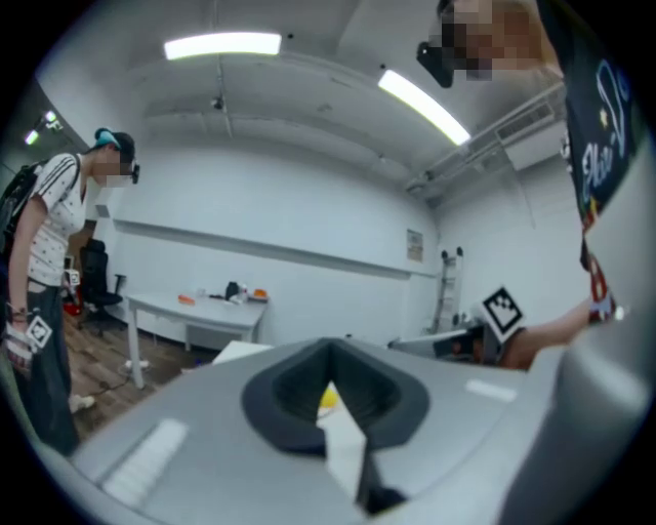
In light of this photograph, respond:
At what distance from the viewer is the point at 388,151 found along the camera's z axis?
201.1cm

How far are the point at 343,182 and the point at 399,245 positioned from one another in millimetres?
1353

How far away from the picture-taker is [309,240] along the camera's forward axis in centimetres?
193.8

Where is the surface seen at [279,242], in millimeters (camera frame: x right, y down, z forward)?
(-607, -242, 1818)

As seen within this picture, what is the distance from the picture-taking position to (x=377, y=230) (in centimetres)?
230.5

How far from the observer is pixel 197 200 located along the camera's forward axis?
1528mm

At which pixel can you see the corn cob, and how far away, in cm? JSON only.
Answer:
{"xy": [329, 397], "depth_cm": 28.3}

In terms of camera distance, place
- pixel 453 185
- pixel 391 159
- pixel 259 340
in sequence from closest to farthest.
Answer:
pixel 259 340 < pixel 391 159 < pixel 453 185

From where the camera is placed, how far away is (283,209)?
6.145 ft

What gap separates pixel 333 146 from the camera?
200.3 centimetres

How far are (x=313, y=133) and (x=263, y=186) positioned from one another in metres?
1.028

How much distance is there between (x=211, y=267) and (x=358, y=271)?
77.18 inches

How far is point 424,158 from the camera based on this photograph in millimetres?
2053

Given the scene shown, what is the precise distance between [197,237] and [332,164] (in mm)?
2189

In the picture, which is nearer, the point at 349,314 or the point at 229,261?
the point at 229,261

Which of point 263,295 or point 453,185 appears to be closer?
point 263,295

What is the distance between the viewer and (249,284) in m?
1.756

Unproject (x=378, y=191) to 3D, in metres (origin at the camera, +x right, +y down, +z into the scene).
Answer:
(0.835, -1.206, 2.415)
